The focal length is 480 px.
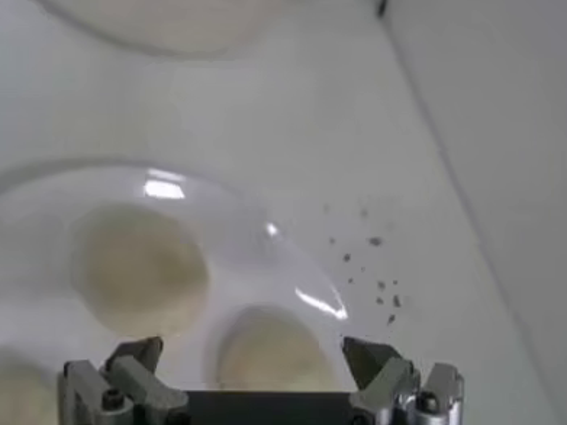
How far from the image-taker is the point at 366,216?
423mm

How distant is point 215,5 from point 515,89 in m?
0.31

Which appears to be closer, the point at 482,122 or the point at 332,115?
the point at 332,115

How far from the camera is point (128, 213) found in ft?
0.98

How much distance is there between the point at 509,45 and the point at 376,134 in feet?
0.54

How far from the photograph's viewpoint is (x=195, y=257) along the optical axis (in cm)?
31.7

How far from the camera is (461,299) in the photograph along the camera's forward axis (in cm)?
44.7

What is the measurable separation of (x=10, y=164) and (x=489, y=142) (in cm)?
45.4

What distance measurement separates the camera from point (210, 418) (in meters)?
0.15

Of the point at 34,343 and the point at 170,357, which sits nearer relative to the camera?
the point at 34,343

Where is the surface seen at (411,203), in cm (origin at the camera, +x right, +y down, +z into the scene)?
(11.7, -0.7, 45.9)

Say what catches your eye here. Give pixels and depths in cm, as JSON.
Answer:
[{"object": "baozi", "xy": [139, 266], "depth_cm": 29.6}]

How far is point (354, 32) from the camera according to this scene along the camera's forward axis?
51.3 cm

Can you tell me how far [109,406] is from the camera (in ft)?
0.45

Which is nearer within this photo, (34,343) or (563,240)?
(34,343)

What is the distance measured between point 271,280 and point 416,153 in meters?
0.23

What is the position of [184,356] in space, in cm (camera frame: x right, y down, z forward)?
(-6.3, 9.2, 29.4)

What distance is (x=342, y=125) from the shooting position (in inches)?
17.76
